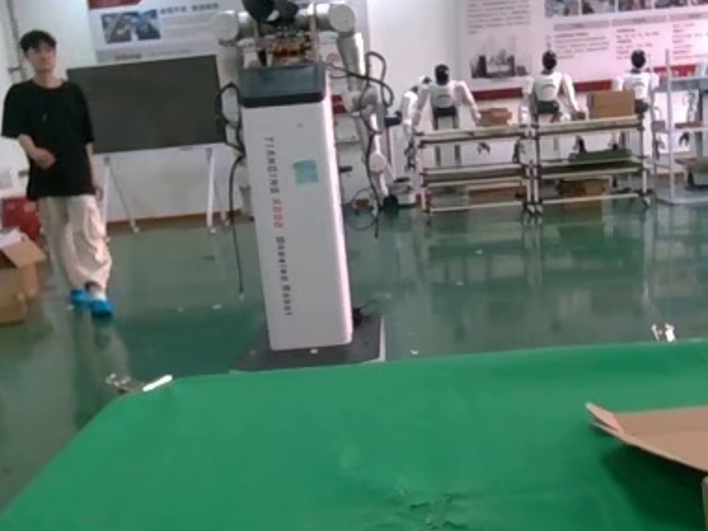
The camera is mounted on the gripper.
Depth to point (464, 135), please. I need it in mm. 5760 mm
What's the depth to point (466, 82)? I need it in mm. 6571 mm
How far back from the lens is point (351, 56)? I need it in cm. 277.1 cm
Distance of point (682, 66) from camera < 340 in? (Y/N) Y
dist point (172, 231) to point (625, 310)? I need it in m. 4.194 m
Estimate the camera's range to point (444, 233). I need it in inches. 208.9 in
